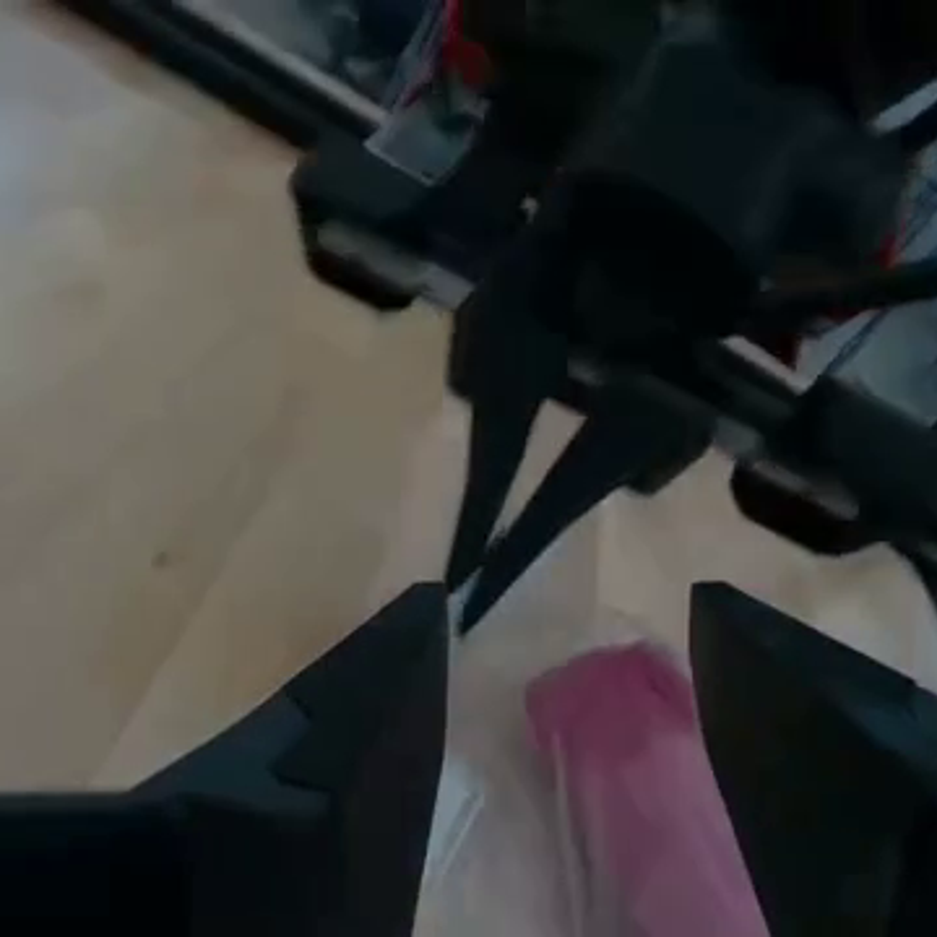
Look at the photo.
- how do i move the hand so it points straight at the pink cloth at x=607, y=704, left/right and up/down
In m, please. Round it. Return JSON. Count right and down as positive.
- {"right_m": 0.03, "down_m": 0.12}
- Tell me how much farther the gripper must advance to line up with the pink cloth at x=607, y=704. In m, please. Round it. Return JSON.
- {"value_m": 0.15}
